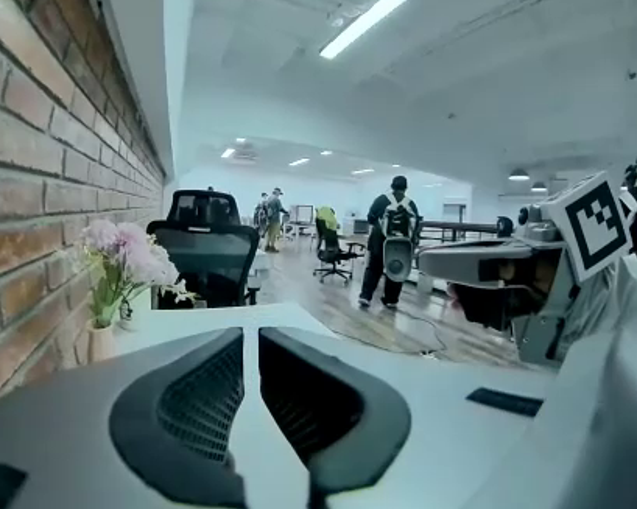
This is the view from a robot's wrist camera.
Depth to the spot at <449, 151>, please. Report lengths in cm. That's 465.5 centimeters.
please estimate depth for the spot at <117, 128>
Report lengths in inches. 16.8 inches, roughly.
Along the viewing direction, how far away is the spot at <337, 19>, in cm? 145.1 centimeters or so.
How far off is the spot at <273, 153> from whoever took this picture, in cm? Somewhere near 413.1 centimeters.
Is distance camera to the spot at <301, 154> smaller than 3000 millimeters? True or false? false
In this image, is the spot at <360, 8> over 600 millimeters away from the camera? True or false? true
